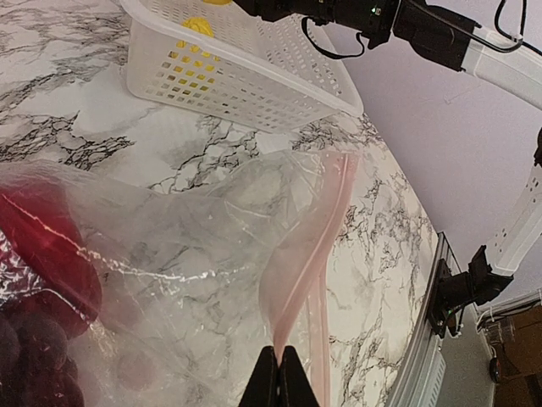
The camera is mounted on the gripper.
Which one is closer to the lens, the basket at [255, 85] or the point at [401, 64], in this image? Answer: The basket at [255, 85] is closer.
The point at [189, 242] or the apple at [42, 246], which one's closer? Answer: The apple at [42, 246] is closest.
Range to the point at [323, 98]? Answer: 24.0 centimetres.
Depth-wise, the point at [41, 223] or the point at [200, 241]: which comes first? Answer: The closer one is the point at [41, 223].
